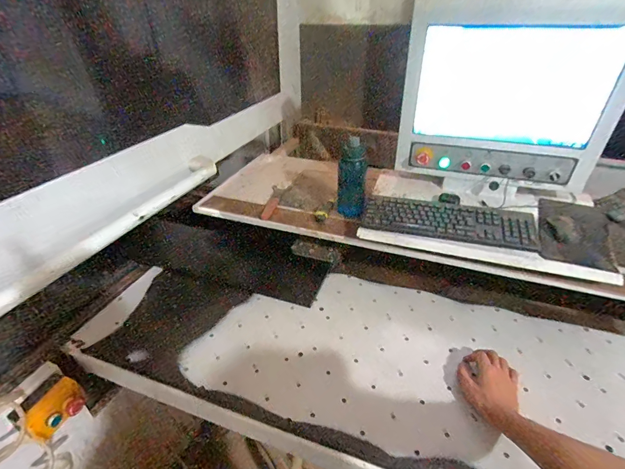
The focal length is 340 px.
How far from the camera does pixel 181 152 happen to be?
50.39 inches

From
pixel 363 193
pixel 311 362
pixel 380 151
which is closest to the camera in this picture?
pixel 311 362

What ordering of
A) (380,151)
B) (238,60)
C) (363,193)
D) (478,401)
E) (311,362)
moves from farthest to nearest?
(380,151) → (238,60) → (363,193) → (311,362) → (478,401)

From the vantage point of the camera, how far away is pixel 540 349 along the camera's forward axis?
0.795 meters

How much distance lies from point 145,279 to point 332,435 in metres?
0.692

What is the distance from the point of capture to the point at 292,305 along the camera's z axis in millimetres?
903

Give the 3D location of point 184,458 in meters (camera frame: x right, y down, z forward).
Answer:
(-0.470, 0.825, 1.255)

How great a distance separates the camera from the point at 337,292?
3.124 feet

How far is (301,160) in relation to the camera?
1.360 metres

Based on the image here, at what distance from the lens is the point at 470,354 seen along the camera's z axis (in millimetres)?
764

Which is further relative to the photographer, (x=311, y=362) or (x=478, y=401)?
(x=311, y=362)

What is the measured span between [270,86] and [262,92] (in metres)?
0.054

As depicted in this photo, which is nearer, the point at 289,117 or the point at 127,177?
the point at 127,177

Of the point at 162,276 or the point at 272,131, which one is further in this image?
the point at 272,131

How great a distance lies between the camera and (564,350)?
785 mm

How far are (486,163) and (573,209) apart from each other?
0.920 feet

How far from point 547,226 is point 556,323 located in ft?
0.793

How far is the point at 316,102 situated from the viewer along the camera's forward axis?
1664 millimetres

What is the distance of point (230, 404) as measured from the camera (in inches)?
27.65

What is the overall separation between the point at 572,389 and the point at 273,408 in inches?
24.54

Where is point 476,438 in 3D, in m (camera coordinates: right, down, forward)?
(0.305, 0.380, 0.636)

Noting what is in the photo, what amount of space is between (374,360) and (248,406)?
0.292 meters

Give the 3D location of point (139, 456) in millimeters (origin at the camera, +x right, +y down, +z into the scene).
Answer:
(-591, 759, 1169)
